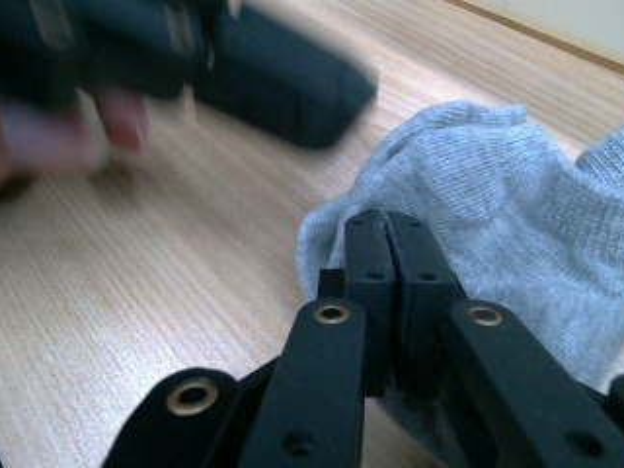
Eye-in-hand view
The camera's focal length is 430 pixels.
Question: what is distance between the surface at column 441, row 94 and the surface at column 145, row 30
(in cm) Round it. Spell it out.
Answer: eleven centimetres

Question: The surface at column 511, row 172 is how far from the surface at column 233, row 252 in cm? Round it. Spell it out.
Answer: eight centimetres

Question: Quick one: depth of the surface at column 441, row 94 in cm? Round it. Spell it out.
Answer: sixteen centimetres

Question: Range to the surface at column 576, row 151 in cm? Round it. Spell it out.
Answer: thirteen centimetres

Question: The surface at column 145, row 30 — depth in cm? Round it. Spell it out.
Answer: eight centimetres

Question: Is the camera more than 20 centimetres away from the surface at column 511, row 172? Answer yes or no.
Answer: no

